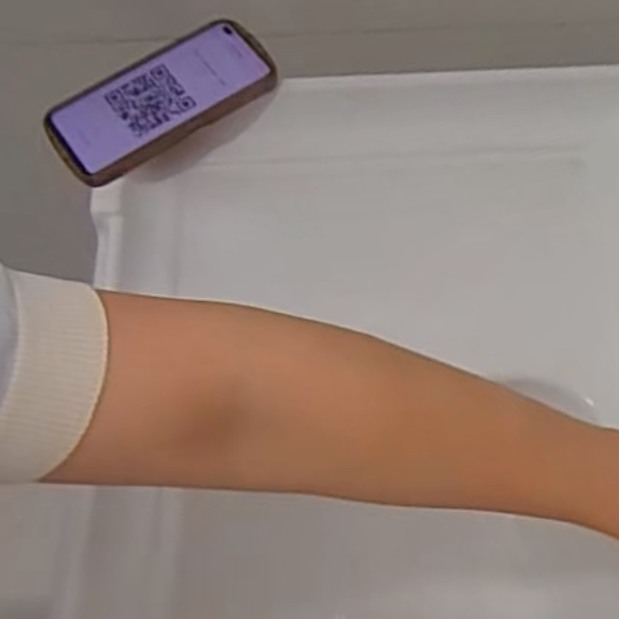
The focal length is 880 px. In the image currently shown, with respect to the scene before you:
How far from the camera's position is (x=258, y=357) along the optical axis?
317 mm

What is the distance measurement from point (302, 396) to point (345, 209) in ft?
1.275

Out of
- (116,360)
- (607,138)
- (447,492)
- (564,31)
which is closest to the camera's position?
(116,360)

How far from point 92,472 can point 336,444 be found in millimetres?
88

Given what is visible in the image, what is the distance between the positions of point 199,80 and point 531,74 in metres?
0.258

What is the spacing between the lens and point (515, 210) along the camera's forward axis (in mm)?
683

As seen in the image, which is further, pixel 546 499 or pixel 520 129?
pixel 520 129

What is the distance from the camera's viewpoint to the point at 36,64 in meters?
0.871

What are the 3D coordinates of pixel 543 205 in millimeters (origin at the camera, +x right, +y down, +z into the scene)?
(185, -82, 681)

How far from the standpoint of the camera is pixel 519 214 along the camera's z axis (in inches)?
26.93

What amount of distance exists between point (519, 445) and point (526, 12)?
585 mm

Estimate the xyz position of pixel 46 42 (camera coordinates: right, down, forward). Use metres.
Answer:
(-0.255, -0.260, 0.855)

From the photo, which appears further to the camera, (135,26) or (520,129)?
(135,26)

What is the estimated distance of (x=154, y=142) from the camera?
649mm

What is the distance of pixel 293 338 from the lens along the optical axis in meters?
0.326

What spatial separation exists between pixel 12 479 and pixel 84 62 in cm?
66.0

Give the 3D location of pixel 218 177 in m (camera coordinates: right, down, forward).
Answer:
(-0.071, -0.104, 0.686)

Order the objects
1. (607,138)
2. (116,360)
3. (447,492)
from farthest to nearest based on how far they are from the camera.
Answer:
(607,138)
(447,492)
(116,360)

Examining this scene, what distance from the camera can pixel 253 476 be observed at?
33.5 cm

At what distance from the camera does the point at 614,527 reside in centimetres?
37.0

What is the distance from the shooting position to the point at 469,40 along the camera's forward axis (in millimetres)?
836

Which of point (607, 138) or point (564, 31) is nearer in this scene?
point (607, 138)

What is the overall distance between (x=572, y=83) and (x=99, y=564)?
0.502 meters
